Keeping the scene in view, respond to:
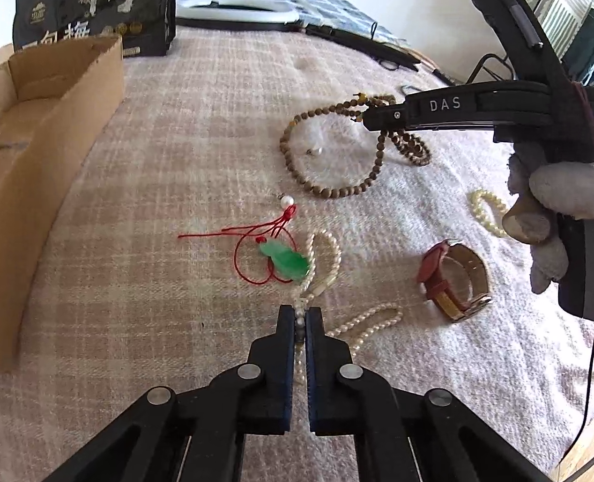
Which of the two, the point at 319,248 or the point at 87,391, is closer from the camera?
the point at 87,391

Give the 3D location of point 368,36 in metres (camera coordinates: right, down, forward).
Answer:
(0.155, -0.445, 0.501)

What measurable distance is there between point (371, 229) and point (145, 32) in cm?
33.5

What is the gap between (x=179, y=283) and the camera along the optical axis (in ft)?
0.466

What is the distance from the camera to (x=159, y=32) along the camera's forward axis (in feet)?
0.810

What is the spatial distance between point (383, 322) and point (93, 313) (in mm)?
160

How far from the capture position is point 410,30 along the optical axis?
1.378 meters

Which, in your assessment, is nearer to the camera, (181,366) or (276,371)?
(276,371)

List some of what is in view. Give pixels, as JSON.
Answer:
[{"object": "small pearl bracelet", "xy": [482, 218]}, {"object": "red-strapped watch", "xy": [455, 281]}, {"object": "white pearl necklace", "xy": [362, 318]}, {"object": "open cardboard box", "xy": [16, 180]}, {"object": "wooden bead necklace", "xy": [330, 189]}]

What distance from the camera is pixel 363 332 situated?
0.153 metres

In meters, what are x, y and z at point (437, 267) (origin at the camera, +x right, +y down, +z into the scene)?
(0.088, 0.017, 0.167)

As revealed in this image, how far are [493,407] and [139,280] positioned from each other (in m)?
0.239

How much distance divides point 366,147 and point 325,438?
226mm

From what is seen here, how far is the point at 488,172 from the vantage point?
0.963 feet

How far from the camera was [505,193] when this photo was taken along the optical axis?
0.282 meters

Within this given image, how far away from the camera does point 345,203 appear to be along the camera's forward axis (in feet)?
0.658

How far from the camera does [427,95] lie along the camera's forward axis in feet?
0.403

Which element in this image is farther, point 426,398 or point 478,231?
point 478,231
